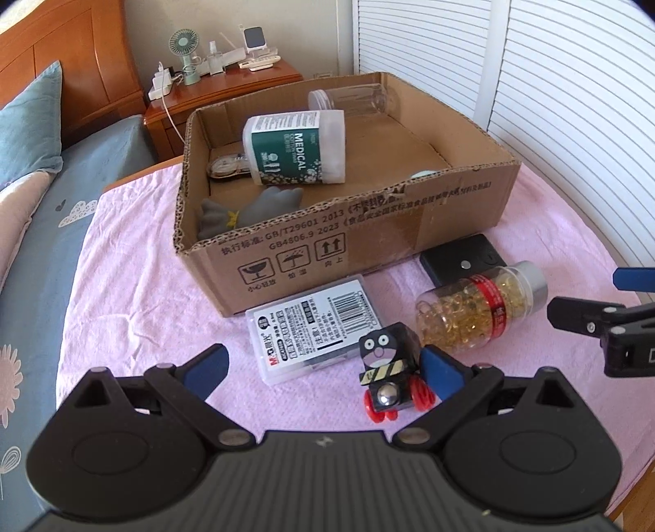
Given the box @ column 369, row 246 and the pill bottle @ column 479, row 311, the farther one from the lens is the box.
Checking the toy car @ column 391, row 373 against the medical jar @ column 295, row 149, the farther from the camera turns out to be the medical jar.
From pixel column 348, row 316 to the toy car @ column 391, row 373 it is 77 millimetres.
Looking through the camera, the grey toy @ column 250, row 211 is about 202 millimetres away.
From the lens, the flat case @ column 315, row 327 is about 195 millimetres away.
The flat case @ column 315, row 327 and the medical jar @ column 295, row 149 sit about 140 millimetres from each other.
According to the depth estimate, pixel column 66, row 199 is 508 millimetres from the camera.
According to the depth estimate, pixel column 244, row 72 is 801 millimetres from the camera.
